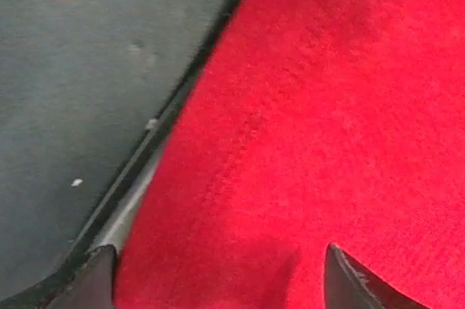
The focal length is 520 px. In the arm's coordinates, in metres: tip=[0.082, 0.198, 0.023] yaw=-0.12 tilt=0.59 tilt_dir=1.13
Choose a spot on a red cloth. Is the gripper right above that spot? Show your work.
Red cloth: pixel (420, 95)
Spot straight below the gripper: (215, 251)
Gap right in the picture ≈ 0.064 m
Gap up in the picture ≈ 0.043 m
Picture right, in the arm's axes = (cos(yaw), sin(yaw)) = (cos(-0.12), sin(-0.12)) = (0.993, -0.120)
Picture up, in the arm's axes = (-sin(yaw), cos(yaw)) = (0.120, 0.993)
Move = gap right × picture right + gap up × picture up = 0.064 × (0.993, -0.120) + 0.043 × (0.120, 0.993) = (0.069, 0.035) m
Target = tip + move = (0.082, 0.198) + (0.069, 0.035) = (0.151, 0.233) m
Distance to move = √(0.069² + 0.035²) = 0.077 m
Lined up (within 0.02 m)? 0.077 ≥ 0.02, so no
